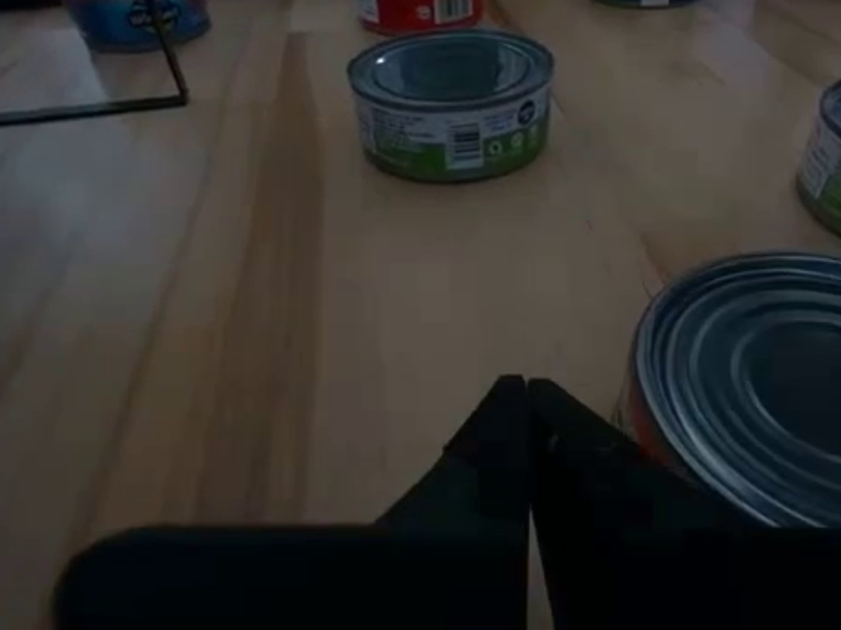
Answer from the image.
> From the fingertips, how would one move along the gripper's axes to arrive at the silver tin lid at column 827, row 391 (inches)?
2.2 inches to the right, then 0.1 inches up, then 0.2 inches forward
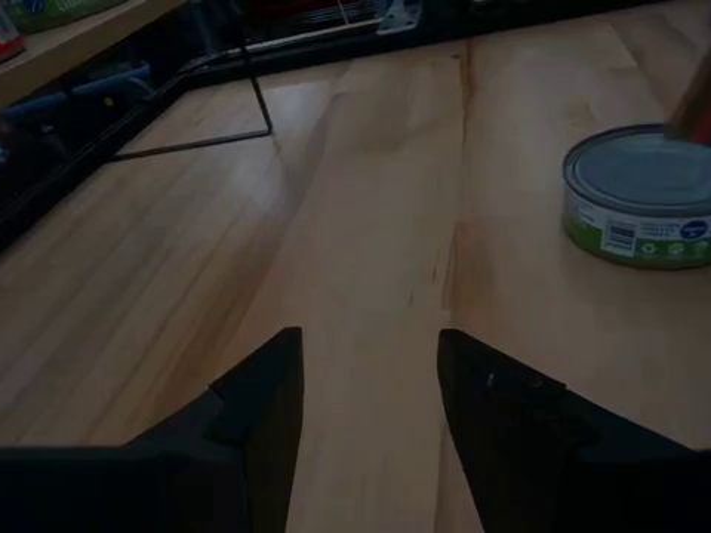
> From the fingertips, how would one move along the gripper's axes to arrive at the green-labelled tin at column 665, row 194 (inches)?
5.4 inches to the right, then 0.6 inches up, then 4.5 inches forward
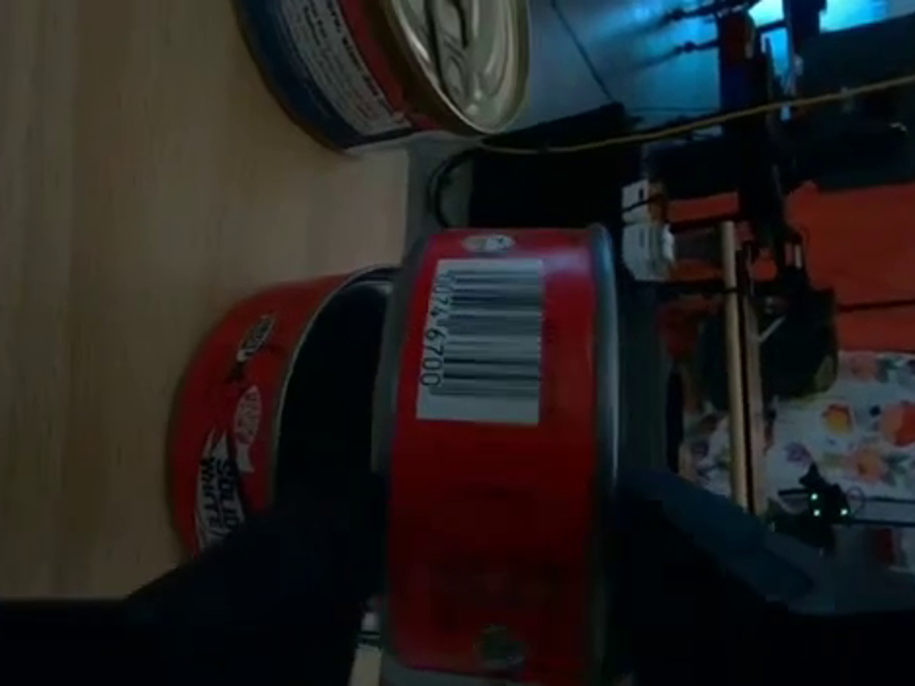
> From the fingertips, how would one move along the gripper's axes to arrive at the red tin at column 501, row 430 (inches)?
0.0 inches to the right, then 0.6 inches up, then 0.8 inches back
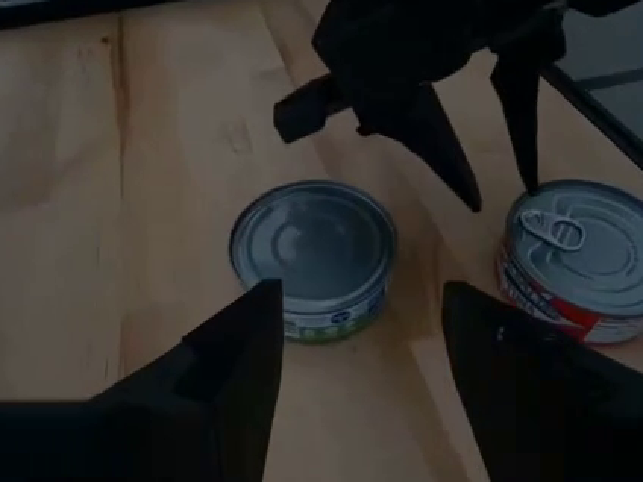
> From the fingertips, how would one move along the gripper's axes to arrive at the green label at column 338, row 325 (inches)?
0.1 inches to the left, then 2.8 inches down, then 4.3 inches forward
